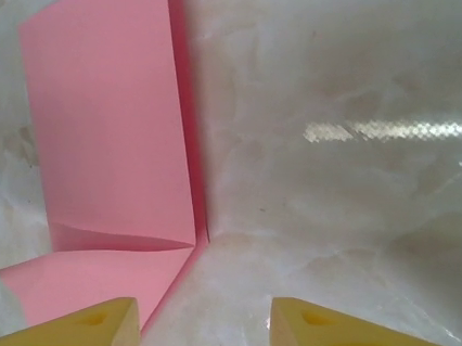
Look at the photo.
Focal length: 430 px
move to the paper at pixel [105, 51] in tool frame: Left: 3.8 centimeters, up: 3.7 centimeters, forward: 10.0 centimeters
